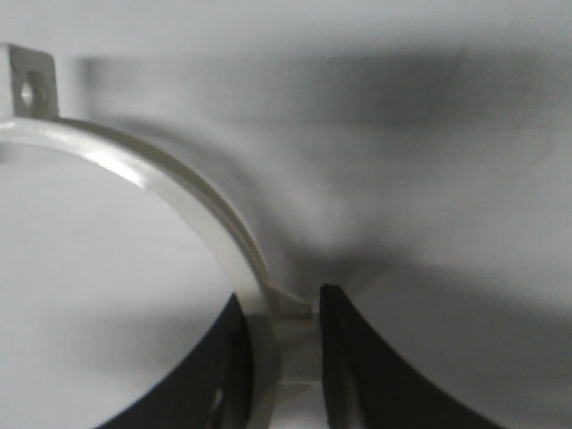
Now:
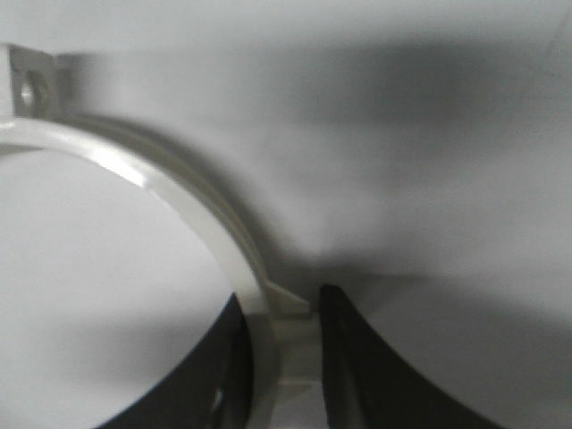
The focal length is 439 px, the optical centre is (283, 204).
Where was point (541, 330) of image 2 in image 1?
[450, 334]
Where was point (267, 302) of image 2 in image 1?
on the gripper
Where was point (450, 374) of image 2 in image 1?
hidden
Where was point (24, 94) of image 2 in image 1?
moved
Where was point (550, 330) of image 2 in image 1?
[459, 334]
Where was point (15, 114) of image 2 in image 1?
moved
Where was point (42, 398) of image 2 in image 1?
out of view
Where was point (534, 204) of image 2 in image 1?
[441, 219]
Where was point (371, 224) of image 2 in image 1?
[295, 236]
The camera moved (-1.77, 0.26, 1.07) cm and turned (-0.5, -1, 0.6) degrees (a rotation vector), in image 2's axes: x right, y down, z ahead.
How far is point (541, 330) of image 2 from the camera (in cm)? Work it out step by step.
In image 1: (450, 334)
Lens distortion: small
Corrected for the turn = (450, 334) rotated by (0.5, 1, -0.6) degrees = (460, 329)
Parallax in x = 460 - 541 = -81 px
Pixels from centre = 460 - 283 = 177 px
Depth = (focal length * move right - pixels from centre * move ahead) / parallax = (439 * (-1.77) - 177 * 1.07) / (-81) = (-777.03 - 189.39) / (-81) = -966.42 / (-81) = 11.9 cm
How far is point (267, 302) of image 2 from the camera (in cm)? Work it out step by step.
In image 1: it moves with the camera, so can't triangulate
Depth by eye: about 10.3 cm
